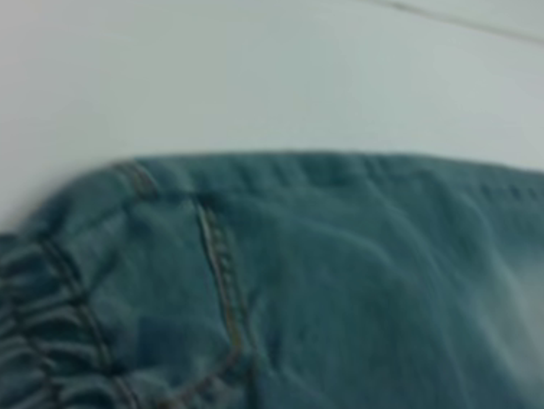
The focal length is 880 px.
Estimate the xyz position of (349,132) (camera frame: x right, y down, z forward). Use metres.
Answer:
(0.038, -0.036, 0.437)

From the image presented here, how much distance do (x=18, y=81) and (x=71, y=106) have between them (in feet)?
0.070

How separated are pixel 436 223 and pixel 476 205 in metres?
0.046

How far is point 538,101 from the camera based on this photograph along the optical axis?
0.612 metres

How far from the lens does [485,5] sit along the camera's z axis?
2.205 feet

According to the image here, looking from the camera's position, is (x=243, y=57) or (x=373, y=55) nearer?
(x=243, y=57)

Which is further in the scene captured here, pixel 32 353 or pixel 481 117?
pixel 481 117

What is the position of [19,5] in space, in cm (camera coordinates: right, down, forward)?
(-10.1, -8.0, 34.7)

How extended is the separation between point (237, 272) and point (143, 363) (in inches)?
2.58

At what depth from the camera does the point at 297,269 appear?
33.4 centimetres

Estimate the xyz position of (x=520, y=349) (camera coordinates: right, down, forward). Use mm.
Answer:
(107, 63, 394)

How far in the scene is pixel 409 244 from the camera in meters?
0.387

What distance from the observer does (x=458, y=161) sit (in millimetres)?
469

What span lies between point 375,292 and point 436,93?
20.7 cm

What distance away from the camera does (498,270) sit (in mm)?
426

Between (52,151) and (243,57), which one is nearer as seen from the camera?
(52,151)

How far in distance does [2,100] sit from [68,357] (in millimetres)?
112

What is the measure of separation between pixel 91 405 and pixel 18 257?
49mm

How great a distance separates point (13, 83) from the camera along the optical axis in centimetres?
31.8

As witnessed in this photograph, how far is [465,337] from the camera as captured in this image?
1.213 ft

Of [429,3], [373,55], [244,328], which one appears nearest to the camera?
[244,328]

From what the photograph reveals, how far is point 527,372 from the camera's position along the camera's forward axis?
0.386 meters

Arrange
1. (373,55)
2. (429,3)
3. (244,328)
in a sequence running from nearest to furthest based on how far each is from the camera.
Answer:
1. (244,328)
2. (373,55)
3. (429,3)
